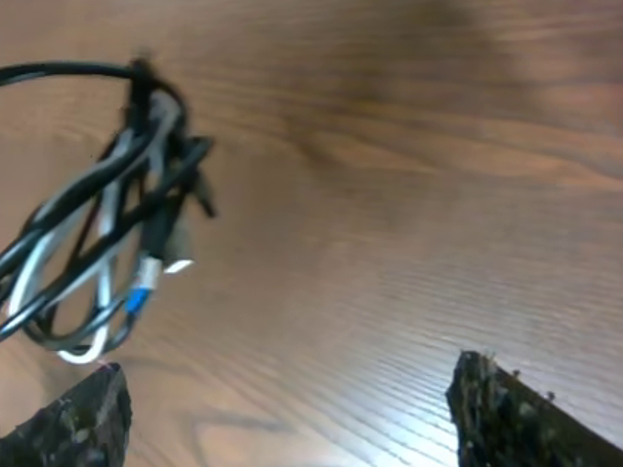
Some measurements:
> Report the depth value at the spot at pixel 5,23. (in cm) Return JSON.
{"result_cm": 69.2}
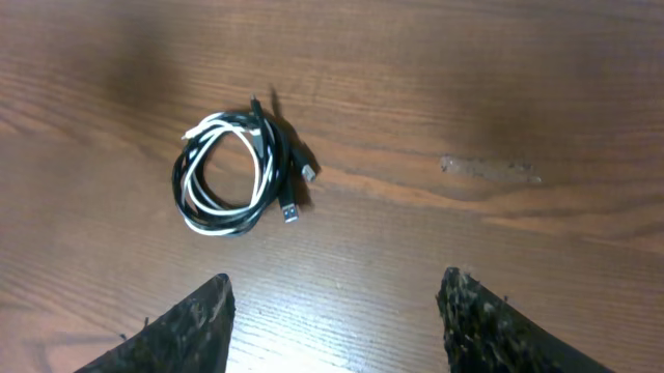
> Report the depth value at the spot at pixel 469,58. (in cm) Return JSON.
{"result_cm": 30.5}
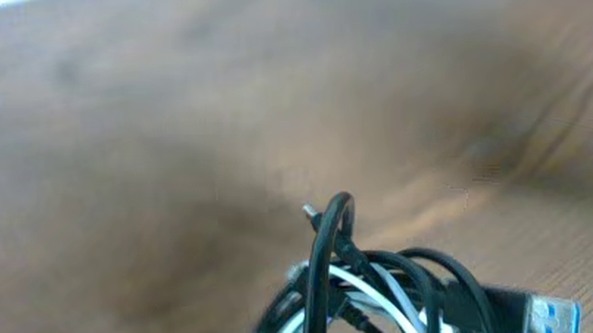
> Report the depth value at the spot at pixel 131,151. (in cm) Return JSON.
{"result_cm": 34.7}
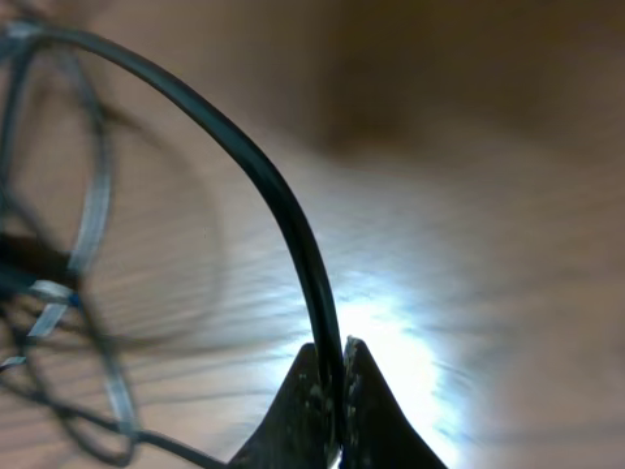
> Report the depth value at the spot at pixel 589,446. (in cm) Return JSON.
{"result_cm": 16.9}
